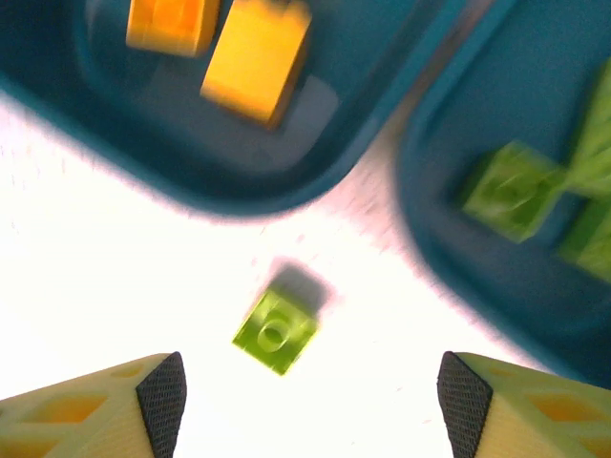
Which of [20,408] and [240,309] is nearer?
[20,408]

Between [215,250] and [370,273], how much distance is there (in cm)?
8.2

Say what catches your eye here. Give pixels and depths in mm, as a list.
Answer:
- lego [275, 332]: 179 mm

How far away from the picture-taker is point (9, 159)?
0.628 ft

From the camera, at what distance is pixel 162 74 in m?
0.183

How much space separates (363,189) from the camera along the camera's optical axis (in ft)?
0.625

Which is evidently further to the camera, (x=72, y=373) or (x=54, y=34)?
(x=72, y=373)

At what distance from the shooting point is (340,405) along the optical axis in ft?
0.665

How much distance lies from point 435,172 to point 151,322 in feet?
0.549

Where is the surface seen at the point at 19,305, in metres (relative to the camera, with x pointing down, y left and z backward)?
(0.039, 0.155, -0.199)

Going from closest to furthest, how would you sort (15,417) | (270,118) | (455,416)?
(15,417), (455,416), (270,118)

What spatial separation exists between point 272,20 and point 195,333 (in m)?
0.155

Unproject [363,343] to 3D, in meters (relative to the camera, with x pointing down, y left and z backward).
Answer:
(0.059, -0.030, -0.199)

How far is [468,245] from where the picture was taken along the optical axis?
0.620 ft

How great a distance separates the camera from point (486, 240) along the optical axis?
0.189 meters

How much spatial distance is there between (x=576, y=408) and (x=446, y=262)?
127 mm

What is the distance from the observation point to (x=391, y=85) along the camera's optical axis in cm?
12.0

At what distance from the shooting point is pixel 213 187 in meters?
0.157
